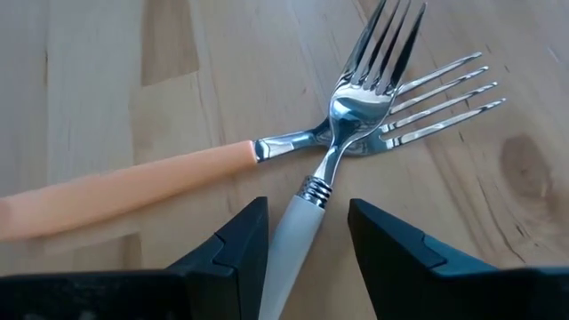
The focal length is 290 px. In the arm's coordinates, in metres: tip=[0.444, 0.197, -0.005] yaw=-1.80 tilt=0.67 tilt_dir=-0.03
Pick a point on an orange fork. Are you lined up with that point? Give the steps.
Orange fork: at (133, 189)
Spot straight below the gripper: (317, 208)
Gap right in the image ≈ -0.069 m
Gap up in the image ≈ 0.007 m
Image right, in the arm's axes = (cos(yaw), sin(yaw)) = (cos(-1.80), sin(-1.80)) = (-0.227, -0.974)
Image up, in the arm's axes = (-sin(yaw), cos(yaw)) = (0.974, -0.227)
Move = gap right * image right + gap up * image up = -0.069 * (-0.227, -0.974) + 0.007 * (0.974, -0.227) = (0.022, 0.066) m
Target = tip + move = (0.444, 0.197) + (0.022, 0.066) = (0.466, 0.263) m
Length of the move = sqrt(0.022^2 + 0.066^2) = 0.070 m
Lined up (within 0.02 m)? 0.070 >= 0.02, so no
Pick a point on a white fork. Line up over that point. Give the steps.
White fork: at (303, 233)
Spot straight below the gripper: (317, 208)
Gap right in the image ≈ -0.005 m
Gap up in the image ≈ -0.009 m
Image right, in the arm's axes = (cos(yaw), sin(yaw)) = (cos(-1.80), sin(-1.80)) = (-0.227, -0.974)
Image up, in the arm's axes = (-sin(yaw), cos(yaw)) = (0.974, -0.227)
Move = gap right * image right + gap up * image up = -0.005 * (-0.227, -0.974) + (-0.009) * (0.974, -0.227) = (-0.008, 0.007) m
Target = tip + move = (0.444, 0.197) + (-0.008, 0.007) = (0.436, 0.204) m
Length of the move = sqrt((-0.008)^2 + 0.007^2) = 0.011 m
Lined up to begin with (within 0.02 m)? 0.011 < 0.02, so yes
